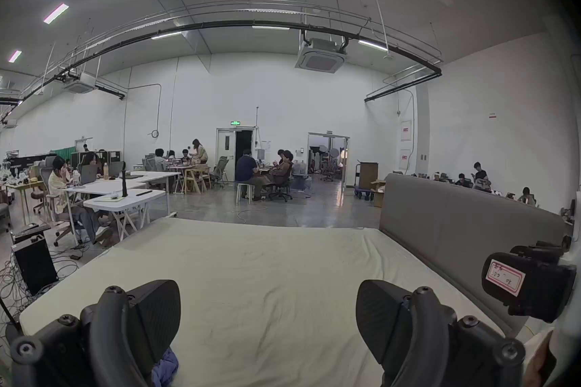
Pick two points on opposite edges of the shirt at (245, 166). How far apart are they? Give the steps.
True span ≈ 58.2 cm
Edge pixels: (242, 181), (248, 155)
Span in the image = √((248 - 242)² + (181 - 155)²) = 27 px
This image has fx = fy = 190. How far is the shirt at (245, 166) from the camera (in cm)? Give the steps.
Depth = focal length · true span / span in the image = 190 · 58.2 / 27 = 409.6 cm
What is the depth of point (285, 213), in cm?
386.8
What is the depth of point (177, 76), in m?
6.485
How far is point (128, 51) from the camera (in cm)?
484.0
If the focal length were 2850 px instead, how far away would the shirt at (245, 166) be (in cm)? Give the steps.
Depth = focal length · true span / span in the image = 2850 · 58.2 / 27 = 6143.3 cm
